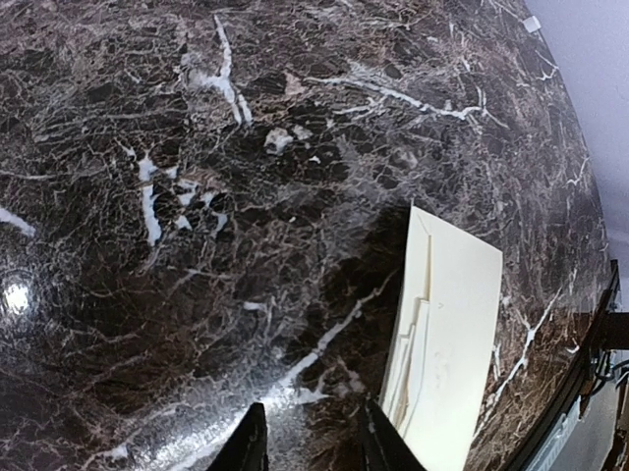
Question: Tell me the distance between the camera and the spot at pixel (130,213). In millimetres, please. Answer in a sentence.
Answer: From where the picture was taken, the spot at pixel (130,213) is about 129 mm away.

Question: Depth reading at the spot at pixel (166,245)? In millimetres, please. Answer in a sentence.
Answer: Measured from the camera, the spot at pixel (166,245) is 136 mm away.

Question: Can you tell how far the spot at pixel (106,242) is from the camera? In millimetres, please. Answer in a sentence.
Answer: From where the picture was taken, the spot at pixel (106,242) is about 123 mm away.

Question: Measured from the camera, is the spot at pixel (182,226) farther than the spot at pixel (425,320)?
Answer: No

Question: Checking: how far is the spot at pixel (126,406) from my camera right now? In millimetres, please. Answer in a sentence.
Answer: The camera is separated from the spot at pixel (126,406) by 118 mm.

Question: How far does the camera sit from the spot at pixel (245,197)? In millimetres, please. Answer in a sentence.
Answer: The spot at pixel (245,197) appears at a camera distance of 154 mm.

